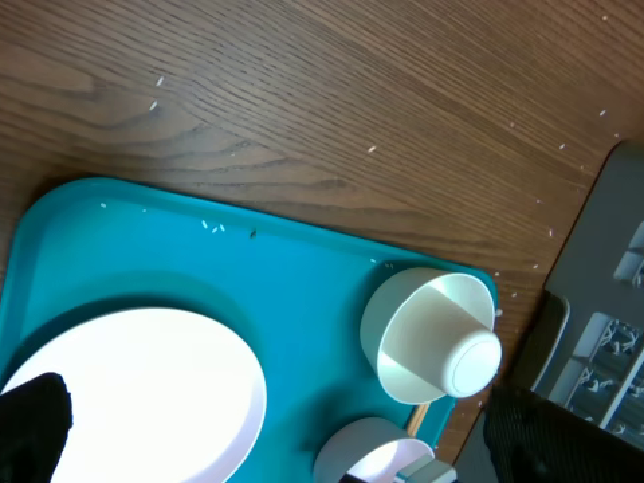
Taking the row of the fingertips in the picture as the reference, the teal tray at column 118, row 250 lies above it.
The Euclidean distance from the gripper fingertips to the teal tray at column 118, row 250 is 211 mm.
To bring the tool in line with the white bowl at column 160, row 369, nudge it left.
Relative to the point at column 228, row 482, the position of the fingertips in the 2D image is higher.
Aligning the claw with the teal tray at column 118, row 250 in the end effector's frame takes 102 mm to the left and 54 mm down.
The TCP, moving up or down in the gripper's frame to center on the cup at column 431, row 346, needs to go 135 mm down.
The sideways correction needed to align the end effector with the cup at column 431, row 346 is 111 mm to the right.
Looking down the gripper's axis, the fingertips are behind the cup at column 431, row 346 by 181 mm.
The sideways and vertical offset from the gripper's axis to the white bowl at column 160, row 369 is 84 mm to the left and 143 mm down.
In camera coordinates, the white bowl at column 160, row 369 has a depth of 306 mm.
